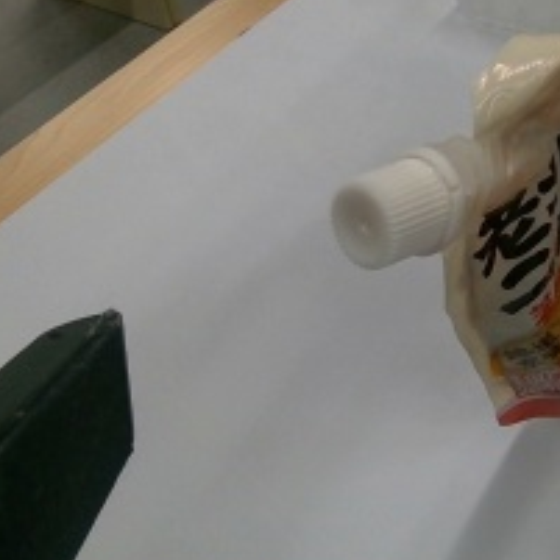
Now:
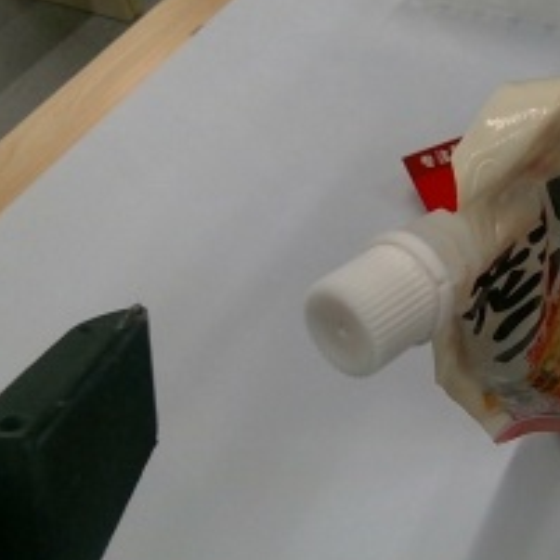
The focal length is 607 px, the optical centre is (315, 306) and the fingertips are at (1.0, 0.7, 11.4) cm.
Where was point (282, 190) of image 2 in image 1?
[314, 184]
